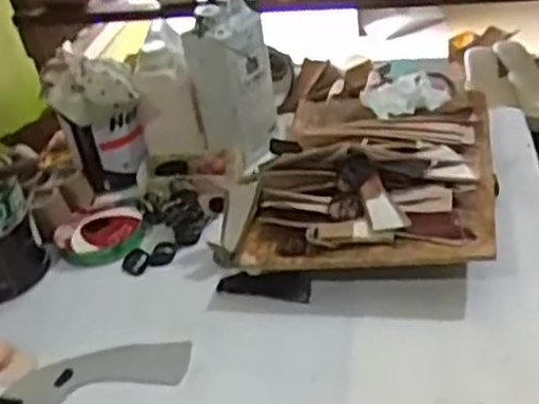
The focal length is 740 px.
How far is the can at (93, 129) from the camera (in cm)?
93.3
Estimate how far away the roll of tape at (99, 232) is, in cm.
86.1
